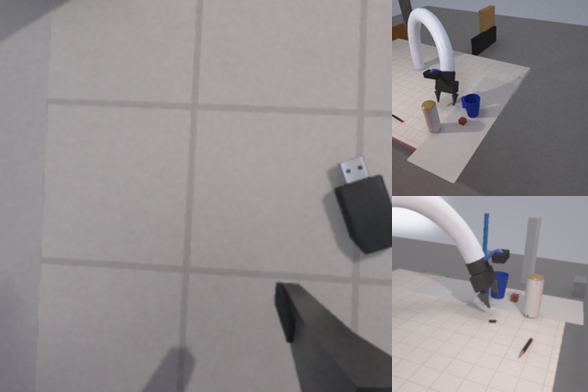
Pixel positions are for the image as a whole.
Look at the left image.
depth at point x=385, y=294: 17.7 cm
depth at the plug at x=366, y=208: 17.3 cm
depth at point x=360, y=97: 18.0 cm
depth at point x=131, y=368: 17.8 cm
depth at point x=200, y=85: 18.1 cm
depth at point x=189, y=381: 17.7 cm
